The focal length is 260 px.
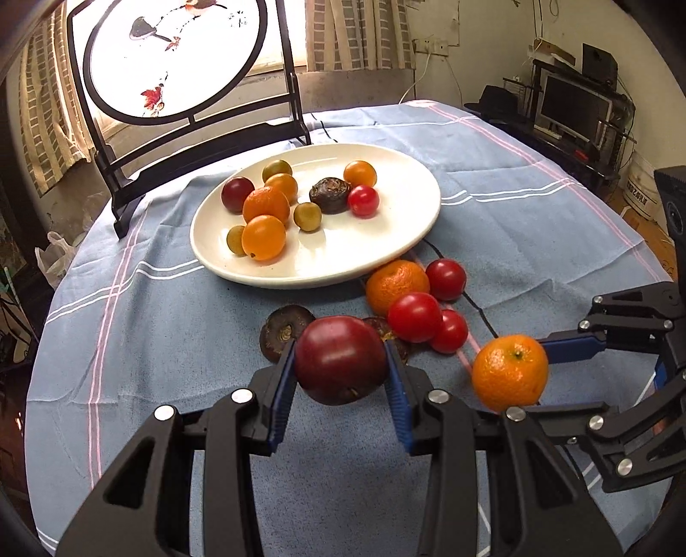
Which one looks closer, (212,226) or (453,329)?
(453,329)

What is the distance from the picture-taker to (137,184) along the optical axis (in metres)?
0.333

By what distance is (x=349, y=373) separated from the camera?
0.091 metres

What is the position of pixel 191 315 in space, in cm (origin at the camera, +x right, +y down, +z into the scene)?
(-12.6, 2.9, 19.7)

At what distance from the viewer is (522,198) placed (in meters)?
0.278

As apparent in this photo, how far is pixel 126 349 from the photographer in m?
0.163

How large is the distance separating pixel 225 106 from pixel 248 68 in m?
0.712

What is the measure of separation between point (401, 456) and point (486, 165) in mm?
411

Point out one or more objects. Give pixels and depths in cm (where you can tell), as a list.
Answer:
- dark red plum [340,360]: 9.2 cm
- white plate [386,245]
- blue-clothed counter [141,326]: 18.3 cm

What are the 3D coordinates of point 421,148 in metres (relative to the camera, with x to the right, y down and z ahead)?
(0.138, -0.225, 0.387)

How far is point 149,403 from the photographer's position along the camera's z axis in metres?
0.141

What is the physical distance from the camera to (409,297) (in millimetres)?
142

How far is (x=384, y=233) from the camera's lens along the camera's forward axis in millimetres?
234

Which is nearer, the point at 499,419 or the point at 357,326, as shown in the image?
the point at 499,419

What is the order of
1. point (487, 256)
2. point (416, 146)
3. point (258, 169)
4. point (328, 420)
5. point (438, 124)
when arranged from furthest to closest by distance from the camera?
point (438, 124) → point (416, 146) → point (258, 169) → point (487, 256) → point (328, 420)

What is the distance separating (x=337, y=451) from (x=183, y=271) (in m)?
0.220

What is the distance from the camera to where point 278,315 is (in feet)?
0.565

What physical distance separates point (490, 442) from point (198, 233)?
0.893 ft
